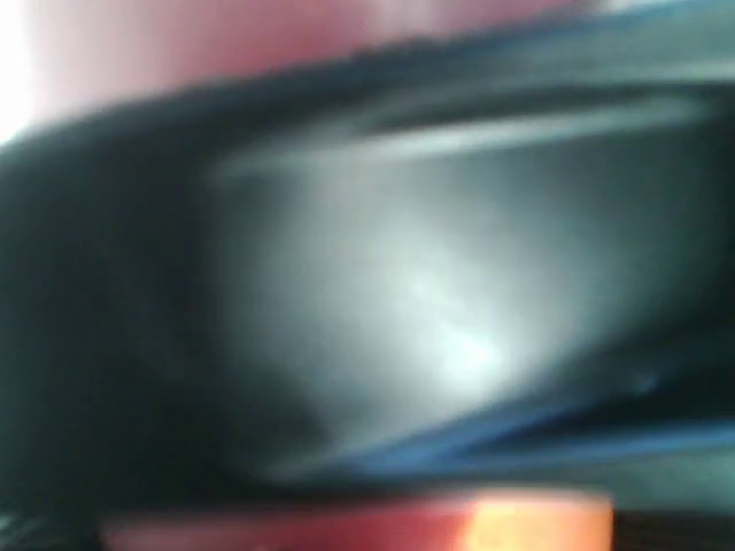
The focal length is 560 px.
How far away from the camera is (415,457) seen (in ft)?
0.155

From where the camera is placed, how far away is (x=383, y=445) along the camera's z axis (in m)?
0.047

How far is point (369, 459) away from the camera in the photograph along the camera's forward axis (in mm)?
47

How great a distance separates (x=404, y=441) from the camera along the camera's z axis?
4.7 cm
